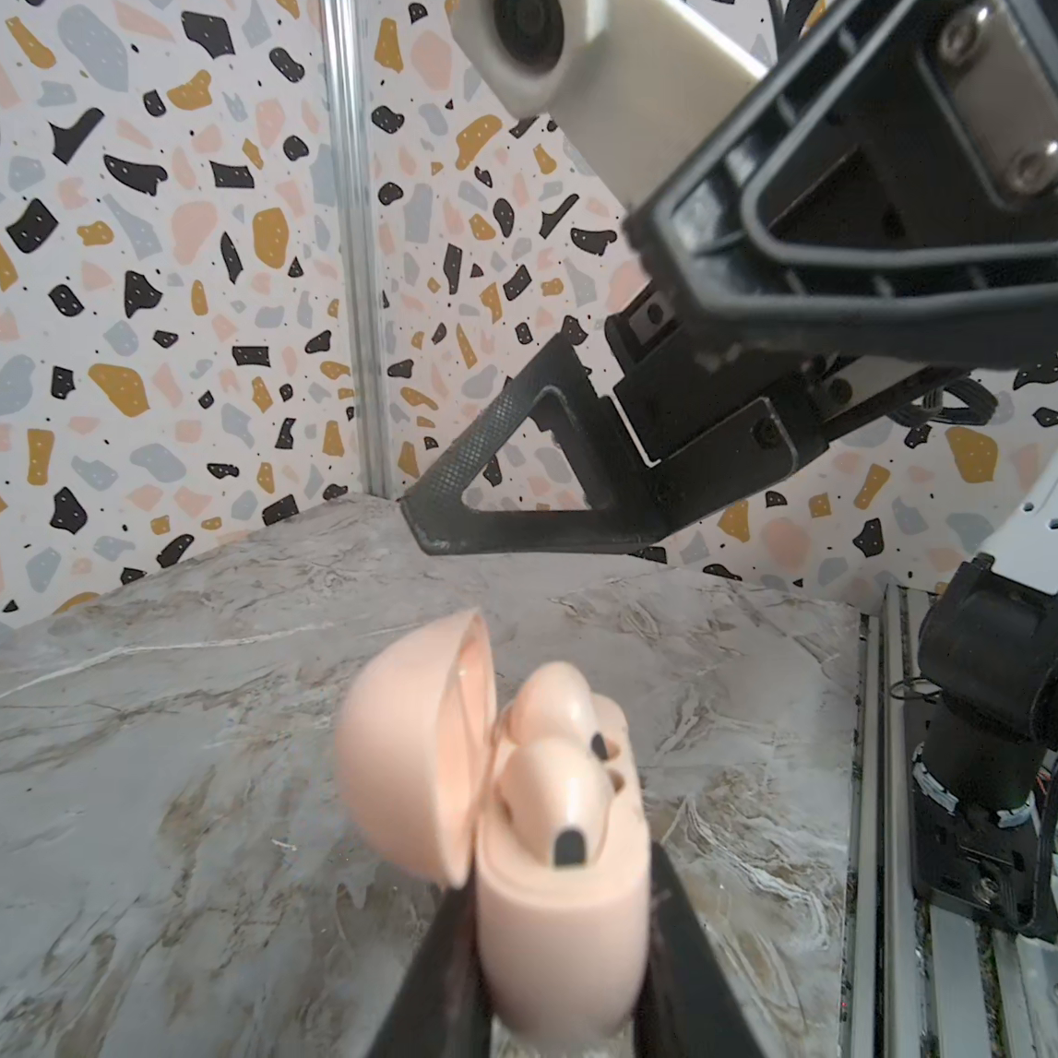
<question>How much jaw opening does the seated earbud seen at (555, 790) require?</question>
<answer>1.2cm</answer>
<question>How far does the camera sit from the pale pink charging case seen at (426, 744)?</question>
<answer>7.3cm</answer>
<question>How far away does the seated earbud seen at (555, 790) sit from the point where this was shot?</question>
<answer>7.1cm</answer>
